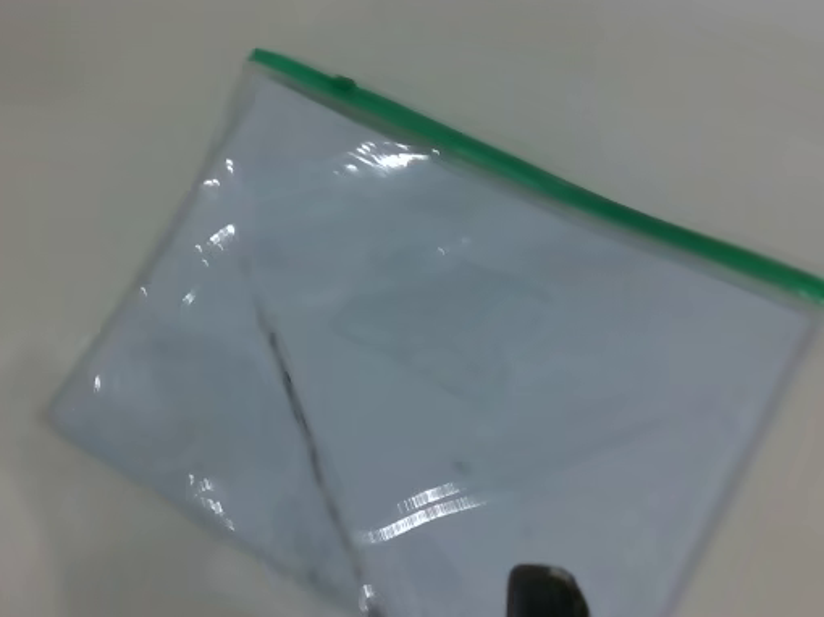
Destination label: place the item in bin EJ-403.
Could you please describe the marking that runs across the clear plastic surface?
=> There is a dark, slightly uneven line running diagonally across it.
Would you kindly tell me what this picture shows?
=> A clear plastic zip pouch with a green strip along one edge lies on a pale surface, with a dark tip showing at the bottom of the view.
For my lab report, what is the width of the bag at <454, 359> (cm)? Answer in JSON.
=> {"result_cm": 29.4}
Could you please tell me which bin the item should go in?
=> The item should go in bin EJ-403.
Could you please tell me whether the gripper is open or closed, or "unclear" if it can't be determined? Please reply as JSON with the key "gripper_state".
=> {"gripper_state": "unclear"}
